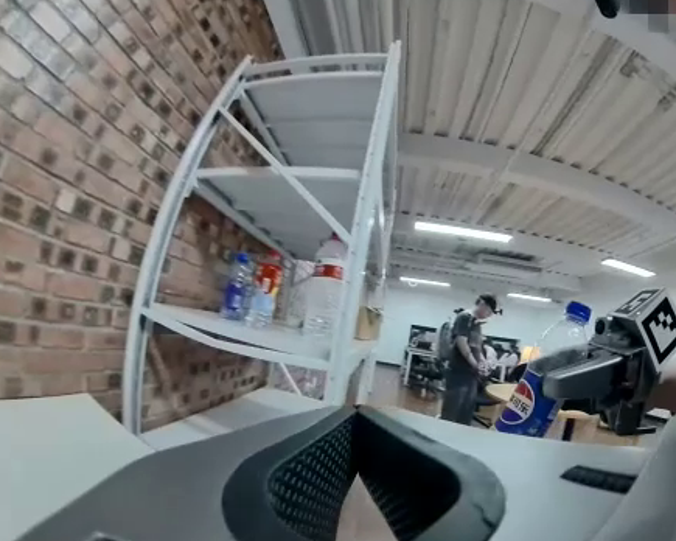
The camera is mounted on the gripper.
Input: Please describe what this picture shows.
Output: A wide-angle indoor view shows a gripper in the foreground, a light-coloured shelving unit holding bottles beside a brick wall, another gripper by a Pepsi bottle at the right, and a person standing in the background.
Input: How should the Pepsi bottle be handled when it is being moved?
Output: Grip it firmly around the body without squeezing hard, and keep it upright.
Input: What's farther from the viewpoint: point <516, 190> or point <448, 275>? Reply in plain English.
Output: Point <448, 275> is deeper.
Input: Depth to point <181, 411>, please. Reply in plain English.
Output: Looks like 0.74 m.
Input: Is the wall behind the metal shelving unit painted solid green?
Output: No, it is not.
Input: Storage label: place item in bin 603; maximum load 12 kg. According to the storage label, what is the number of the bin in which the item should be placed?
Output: Bin 603
Input: Which one is less deep in the scene, point <569, 230> or the bottle at pixel <533, 387>? Reply in plain English.
Output: The bottle at pixel <533, 387>, it seems.
